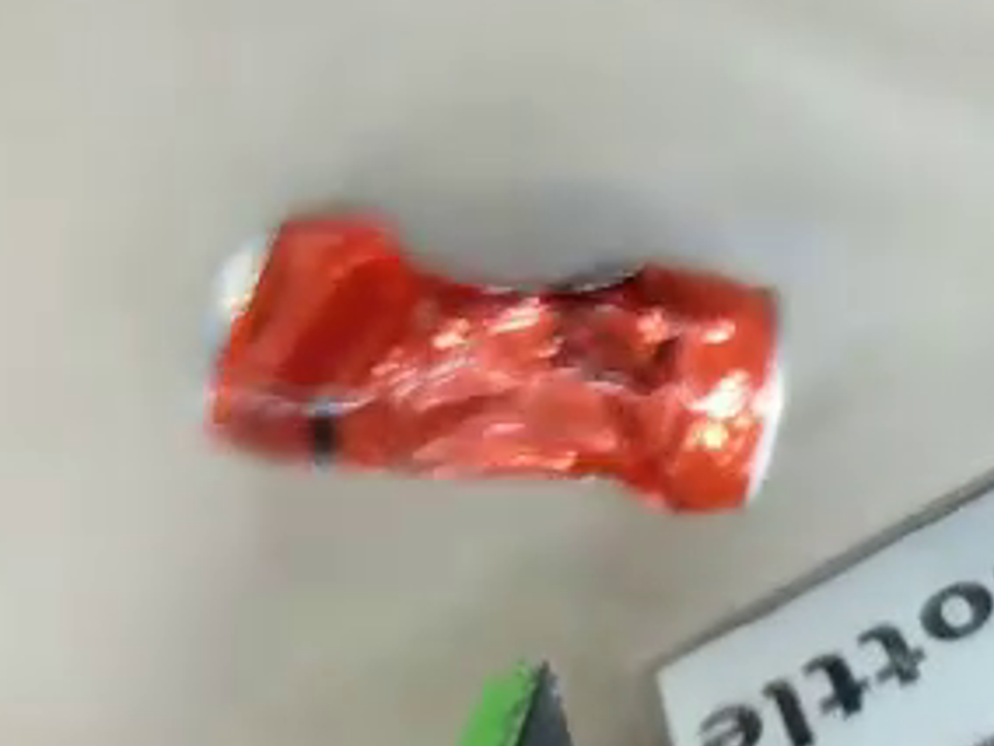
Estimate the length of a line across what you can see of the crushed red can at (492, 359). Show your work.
True span ≈ 11.9 cm
Endpoints: (227, 325), (779, 396)
Span in the image = √((779 − 227)² + (396 − 325)²) = 557 px
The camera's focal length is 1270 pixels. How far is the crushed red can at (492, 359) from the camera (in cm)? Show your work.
Distance = focal length × true span ÷ span in the image = 1270 × 11.9 ÷ 557 = 27.1 cm
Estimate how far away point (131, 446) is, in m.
0.30
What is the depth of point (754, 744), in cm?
27.5
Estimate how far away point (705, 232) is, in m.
0.31
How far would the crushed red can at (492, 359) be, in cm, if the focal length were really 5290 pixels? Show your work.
Distance = focal length × true span ÷ span in the image = 5290 × 11.9 ÷ 557 = 113.0 cm
